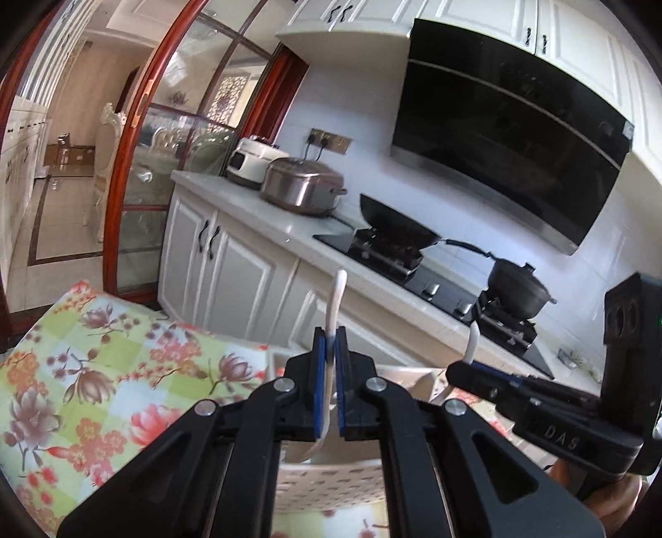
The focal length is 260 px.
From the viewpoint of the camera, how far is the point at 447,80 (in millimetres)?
653

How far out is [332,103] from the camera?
1171 millimetres

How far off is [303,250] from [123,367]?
49.5cm

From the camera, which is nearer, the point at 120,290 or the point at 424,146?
the point at 424,146

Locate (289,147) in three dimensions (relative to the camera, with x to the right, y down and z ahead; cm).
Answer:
(-23.4, -70.9, 131.9)

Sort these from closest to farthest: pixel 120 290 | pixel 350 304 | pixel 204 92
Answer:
pixel 350 304
pixel 204 92
pixel 120 290

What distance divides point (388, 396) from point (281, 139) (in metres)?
1.539

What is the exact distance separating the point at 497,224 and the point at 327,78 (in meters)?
1.190

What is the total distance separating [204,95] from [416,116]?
102.7 centimetres

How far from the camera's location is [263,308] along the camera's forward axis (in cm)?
76.9

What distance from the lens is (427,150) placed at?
0.877 meters

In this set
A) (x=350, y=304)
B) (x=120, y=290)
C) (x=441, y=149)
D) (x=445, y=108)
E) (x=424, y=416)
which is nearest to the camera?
(x=424, y=416)

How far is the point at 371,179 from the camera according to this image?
1135mm

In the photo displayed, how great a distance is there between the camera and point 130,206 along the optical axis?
0.933m

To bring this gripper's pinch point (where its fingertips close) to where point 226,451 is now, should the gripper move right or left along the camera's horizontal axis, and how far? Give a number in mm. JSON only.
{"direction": "left", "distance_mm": 31}

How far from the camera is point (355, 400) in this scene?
0.074 metres

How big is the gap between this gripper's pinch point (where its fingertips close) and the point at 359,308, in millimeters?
490

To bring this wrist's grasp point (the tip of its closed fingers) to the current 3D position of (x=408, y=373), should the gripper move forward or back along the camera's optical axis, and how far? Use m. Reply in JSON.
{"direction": "forward", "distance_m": 0.067}

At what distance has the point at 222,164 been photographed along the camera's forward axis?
1335 mm

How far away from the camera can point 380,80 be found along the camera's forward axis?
1031 millimetres

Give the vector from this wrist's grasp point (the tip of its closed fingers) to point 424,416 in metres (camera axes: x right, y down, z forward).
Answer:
(0.031, 0.012, -0.062)

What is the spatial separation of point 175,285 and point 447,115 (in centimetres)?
134.8

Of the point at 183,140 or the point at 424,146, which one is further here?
the point at 183,140

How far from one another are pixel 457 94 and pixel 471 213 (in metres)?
0.504

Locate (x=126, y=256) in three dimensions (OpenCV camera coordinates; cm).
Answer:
(-107.0, -8.2, 102.6)

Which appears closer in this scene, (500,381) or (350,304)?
(500,381)

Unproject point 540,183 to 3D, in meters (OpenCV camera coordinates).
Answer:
(0.769, -0.324, 0.653)
